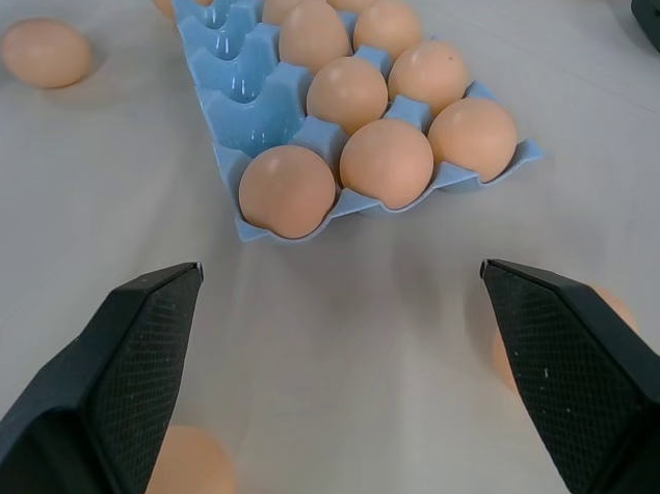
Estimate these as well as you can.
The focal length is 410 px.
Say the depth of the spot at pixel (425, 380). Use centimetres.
~15.4 centimetres.
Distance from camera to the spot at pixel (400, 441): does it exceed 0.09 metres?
Yes.
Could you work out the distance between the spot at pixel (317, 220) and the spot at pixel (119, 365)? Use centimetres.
~12.4 centimetres.
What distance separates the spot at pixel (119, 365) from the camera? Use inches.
~2.4 inches.
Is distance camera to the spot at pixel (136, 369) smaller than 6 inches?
Yes.
